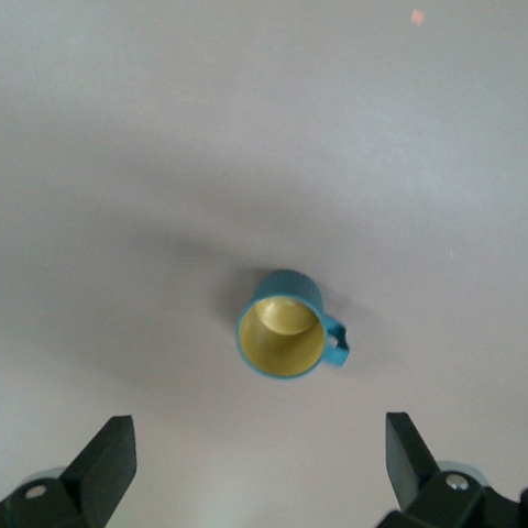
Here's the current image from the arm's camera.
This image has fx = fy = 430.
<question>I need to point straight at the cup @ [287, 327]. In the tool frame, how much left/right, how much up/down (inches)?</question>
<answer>right: 0.5 inches and down: 1.6 inches</answer>
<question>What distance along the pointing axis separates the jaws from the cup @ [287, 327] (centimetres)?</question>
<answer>29.7 centimetres</answer>
